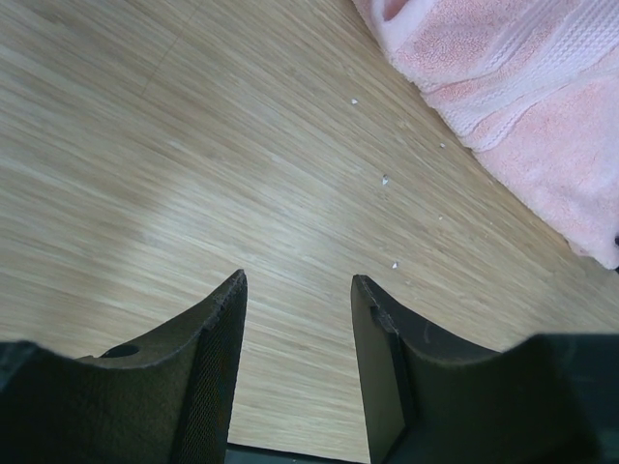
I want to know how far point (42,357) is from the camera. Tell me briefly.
About 3.6 cm from the camera.
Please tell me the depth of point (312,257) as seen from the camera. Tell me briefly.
Around 28.8 cm.
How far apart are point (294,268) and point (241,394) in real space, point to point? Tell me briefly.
12.4 cm
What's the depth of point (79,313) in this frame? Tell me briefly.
Roughly 24.8 cm.
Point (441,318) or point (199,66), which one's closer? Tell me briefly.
Point (199,66) is nearer the lens.
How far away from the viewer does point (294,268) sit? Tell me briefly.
I'd estimate 28.7 cm.
